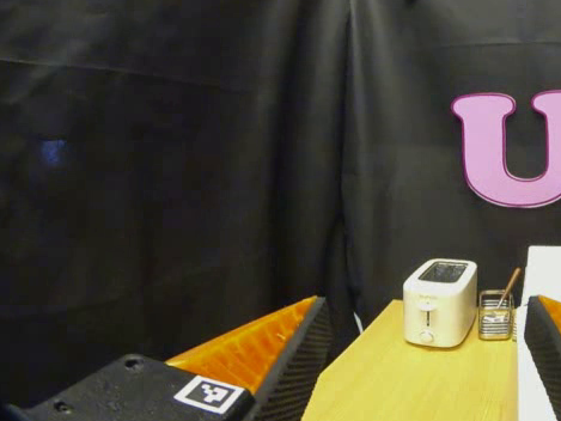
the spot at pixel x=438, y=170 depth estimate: 84 cm.
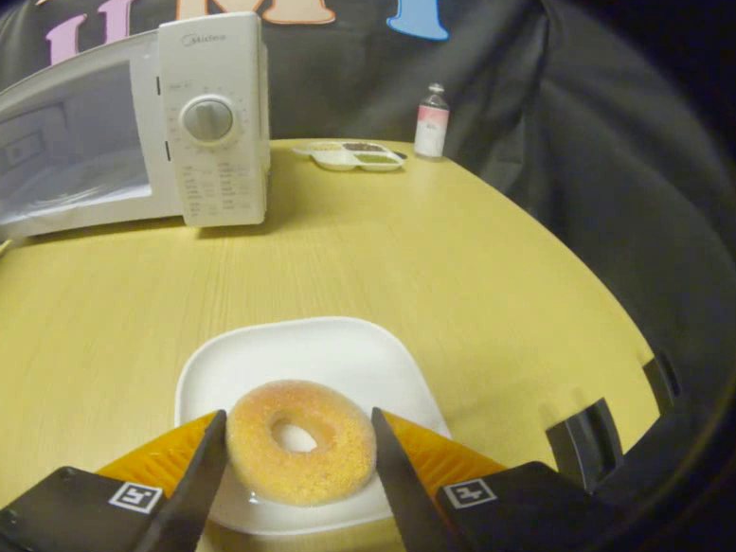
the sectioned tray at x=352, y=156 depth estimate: 50 cm.
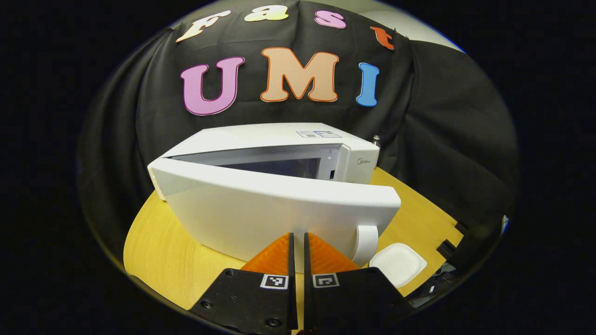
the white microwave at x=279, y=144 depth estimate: 23 cm.
